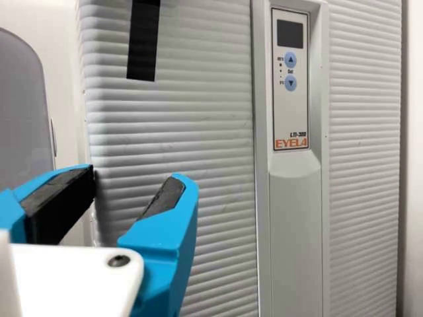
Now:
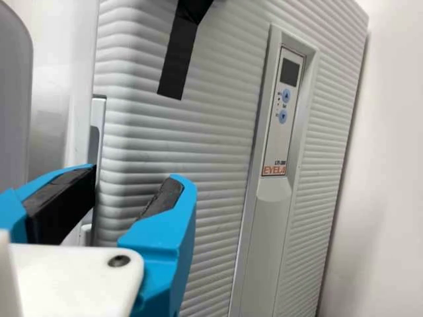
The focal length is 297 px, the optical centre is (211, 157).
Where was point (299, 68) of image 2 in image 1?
[302, 27]
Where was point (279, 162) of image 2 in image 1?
[297, 134]
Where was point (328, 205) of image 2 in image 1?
[385, 180]
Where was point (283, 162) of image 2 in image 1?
[302, 134]
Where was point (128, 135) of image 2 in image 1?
[105, 120]
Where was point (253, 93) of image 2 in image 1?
[243, 63]
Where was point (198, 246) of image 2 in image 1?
[202, 227]
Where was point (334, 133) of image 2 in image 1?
[376, 94]
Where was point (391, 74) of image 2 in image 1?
out of view
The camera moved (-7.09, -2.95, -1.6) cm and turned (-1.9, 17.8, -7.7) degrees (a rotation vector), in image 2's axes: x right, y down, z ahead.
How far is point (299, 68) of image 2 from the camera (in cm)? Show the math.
In image 1: (302, 27)
Lens distortion: small
Without the rotation = (302, 27) rotated by (1.9, -17.8, 7.7) degrees = (224, 29)
Parallax in x = 224 − 299 = -75 px
Pixels from centre = 224 − 211 = 13 px
Depth = (focal length × move right − pixels from centre × move ahead) / parallax = (297 × (-7.09) − 13 × (-1.6)) / (-75) = (-2105.73 − (-20.8)) / (-75) = -2084.93 / (-75) = 27.8 cm
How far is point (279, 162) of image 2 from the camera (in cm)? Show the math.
In image 1: (297, 134)
Lens distortion: small
Without the rotation = (297, 134) rotated by (1.9, -17.8, 7.7) degrees = (206, 130)
Parallax in x = 206 − 279 = -73 px
Pixels from centre = 206 − 211 = -5 px
Depth = (focal length × move right − pixels from centre × move ahead) / parallax = (297 × (-7.09) − (-5) × (-1.6)) / (-73) = (-2105.73 − 8) / (-73) = -2113.73 / (-73) = 29.0 cm
